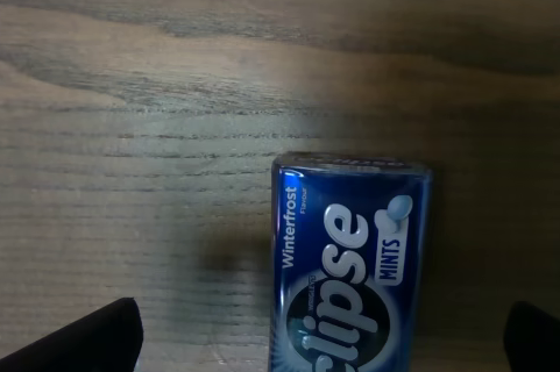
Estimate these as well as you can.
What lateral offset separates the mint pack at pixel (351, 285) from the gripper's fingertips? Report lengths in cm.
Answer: 0.6 centimetres to the right.
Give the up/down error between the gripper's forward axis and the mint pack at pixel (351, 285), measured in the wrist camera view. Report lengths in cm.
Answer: 0.6 centimetres up.
